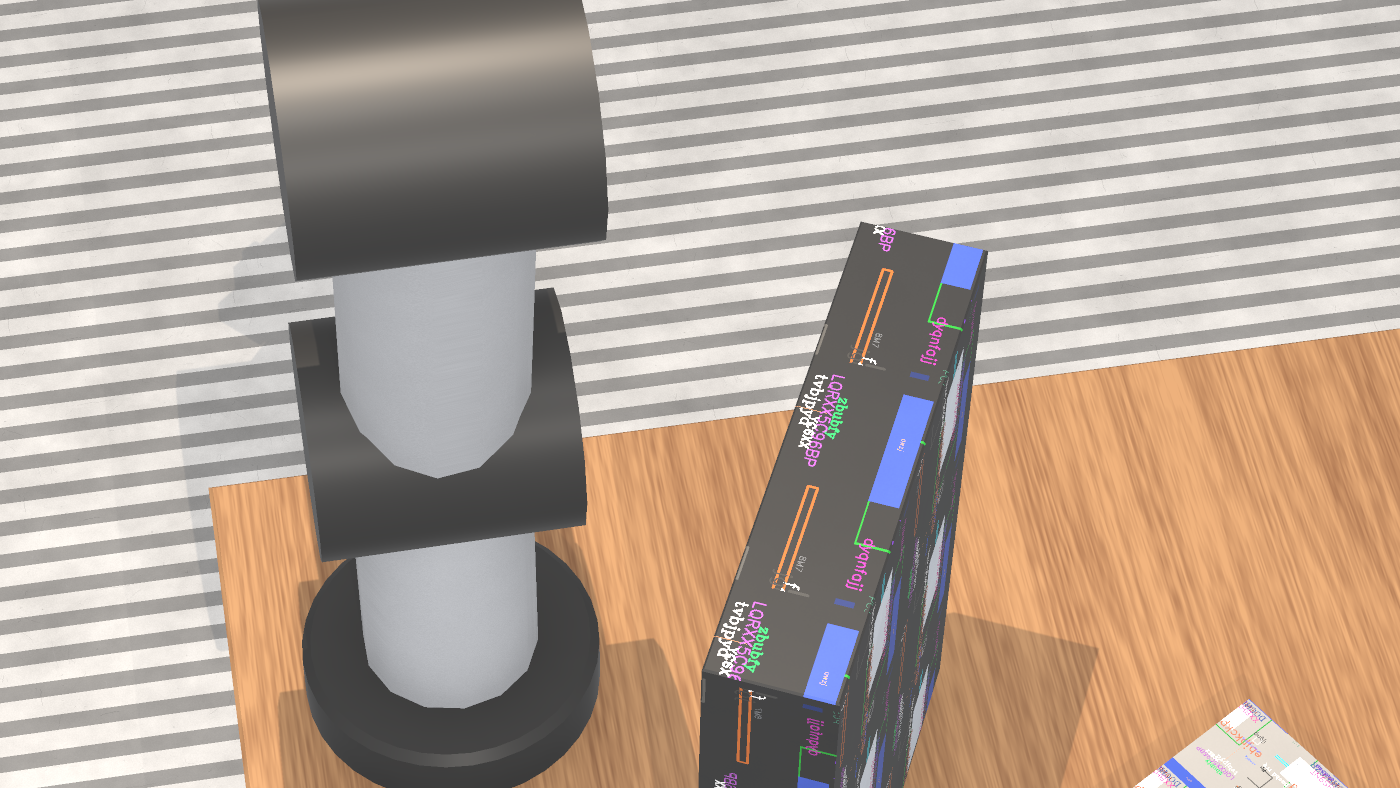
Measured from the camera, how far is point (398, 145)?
128.9 cm

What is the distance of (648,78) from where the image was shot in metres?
2.938

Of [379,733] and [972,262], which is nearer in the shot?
[972,262]

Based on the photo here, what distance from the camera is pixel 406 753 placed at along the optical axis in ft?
5.432

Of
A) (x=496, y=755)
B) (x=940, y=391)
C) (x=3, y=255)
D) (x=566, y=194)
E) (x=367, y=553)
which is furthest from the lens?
(x=3, y=255)

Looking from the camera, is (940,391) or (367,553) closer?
(940,391)

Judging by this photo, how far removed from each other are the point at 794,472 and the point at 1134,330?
139.7 centimetres

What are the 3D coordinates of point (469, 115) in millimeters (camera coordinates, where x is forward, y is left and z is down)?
(1291, 79, -95)

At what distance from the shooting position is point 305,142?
128.4cm

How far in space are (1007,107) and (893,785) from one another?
53.29 inches

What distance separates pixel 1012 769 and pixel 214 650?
102.5 centimetres

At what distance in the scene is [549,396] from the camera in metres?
1.526

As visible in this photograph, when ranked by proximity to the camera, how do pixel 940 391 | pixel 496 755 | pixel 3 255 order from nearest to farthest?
pixel 940 391
pixel 496 755
pixel 3 255

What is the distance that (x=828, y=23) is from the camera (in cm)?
297.7

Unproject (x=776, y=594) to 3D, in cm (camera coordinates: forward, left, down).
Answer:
(139.0, -2.8, 7.4)

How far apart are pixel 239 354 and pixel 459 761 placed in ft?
3.768

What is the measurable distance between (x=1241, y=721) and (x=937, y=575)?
17.4 centimetres

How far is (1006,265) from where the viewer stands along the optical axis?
2827mm

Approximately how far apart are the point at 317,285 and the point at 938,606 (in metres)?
1.233

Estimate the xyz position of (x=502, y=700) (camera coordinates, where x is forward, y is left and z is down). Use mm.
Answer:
(1672, 87, 135)

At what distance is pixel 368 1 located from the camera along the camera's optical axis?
1310 millimetres

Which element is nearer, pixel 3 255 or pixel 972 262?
pixel 972 262

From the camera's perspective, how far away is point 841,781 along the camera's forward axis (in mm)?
1425
